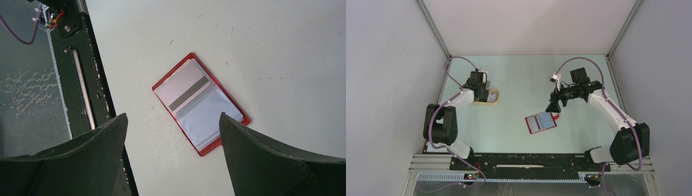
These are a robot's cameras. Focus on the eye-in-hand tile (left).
Give your best guess for how wide the grey-striped card at (x=185, y=91) is. [millimeters] A rough figure will do. Best guess: 60mm.
The grey-striped card at (x=185, y=91) length in millimeters? A rough figure will do. Roughly 88mm at its longest.
